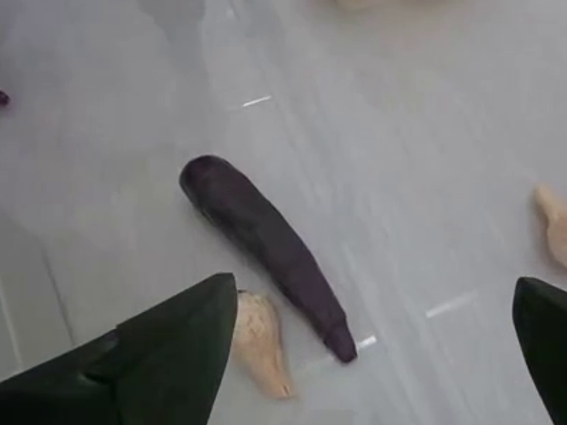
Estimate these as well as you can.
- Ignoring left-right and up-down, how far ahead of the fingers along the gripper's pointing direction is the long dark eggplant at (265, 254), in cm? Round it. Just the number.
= 16
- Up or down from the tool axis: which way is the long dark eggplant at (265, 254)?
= down
